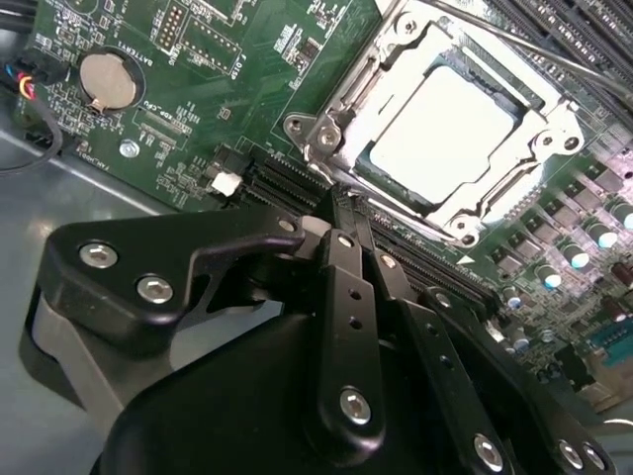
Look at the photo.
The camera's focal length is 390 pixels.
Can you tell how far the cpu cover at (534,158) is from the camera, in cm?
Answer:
Looks like 15.3 centimeters.
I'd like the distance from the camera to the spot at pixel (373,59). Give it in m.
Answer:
Depth: 0.134 meters.
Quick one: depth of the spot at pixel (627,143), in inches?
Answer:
I'd say 6.0 inches.
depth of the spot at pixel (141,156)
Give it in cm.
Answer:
Depth: 16.3 centimeters.
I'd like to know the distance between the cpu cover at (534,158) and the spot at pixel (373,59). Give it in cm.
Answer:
Roughly 7.5 centimeters.
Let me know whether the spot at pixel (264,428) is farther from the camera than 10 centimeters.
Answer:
No
